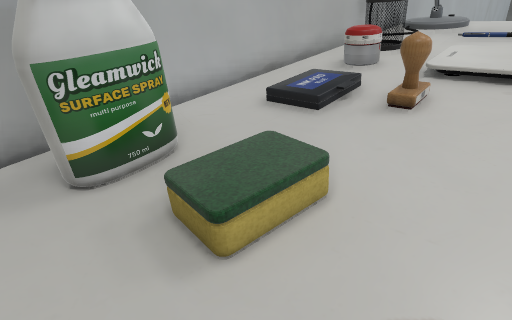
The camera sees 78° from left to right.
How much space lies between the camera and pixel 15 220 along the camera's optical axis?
8.84 inches

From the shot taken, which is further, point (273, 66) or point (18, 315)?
point (273, 66)

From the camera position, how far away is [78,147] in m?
0.236

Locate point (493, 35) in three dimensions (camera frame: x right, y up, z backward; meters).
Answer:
(0.515, 0.270, -0.684)

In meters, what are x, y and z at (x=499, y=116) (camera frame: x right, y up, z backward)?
(0.244, 0.044, -0.316)

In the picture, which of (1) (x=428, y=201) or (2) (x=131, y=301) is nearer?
(2) (x=131, y=301)

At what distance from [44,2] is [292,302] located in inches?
9.21

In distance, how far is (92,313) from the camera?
151 millimetres

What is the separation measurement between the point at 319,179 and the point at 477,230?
93mm

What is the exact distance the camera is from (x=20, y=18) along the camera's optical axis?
0.670 ft

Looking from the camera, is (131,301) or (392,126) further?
(392,126)

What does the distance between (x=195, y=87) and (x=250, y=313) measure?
1.262 feet

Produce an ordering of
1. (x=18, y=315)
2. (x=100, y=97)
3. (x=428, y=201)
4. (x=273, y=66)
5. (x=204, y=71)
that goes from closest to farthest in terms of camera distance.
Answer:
(x=18, y=315)
(x=428, y=201)
(x=100, y=97)
(x=204, y=71)
(x=273, y=66)

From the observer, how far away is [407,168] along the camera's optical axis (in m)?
0.244

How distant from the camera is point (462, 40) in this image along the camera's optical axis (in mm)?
684

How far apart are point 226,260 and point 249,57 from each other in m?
0.437

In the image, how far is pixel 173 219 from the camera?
8.30 inches

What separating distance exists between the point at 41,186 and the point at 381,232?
26.7 centimetres

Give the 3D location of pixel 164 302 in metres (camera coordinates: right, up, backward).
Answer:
(-0.045, -0.069, -0.154)

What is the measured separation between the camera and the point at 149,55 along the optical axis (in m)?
0.257

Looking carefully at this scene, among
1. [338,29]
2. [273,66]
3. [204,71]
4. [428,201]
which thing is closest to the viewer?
[428,201]

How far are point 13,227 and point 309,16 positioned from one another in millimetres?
614

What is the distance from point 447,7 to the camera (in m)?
1.435
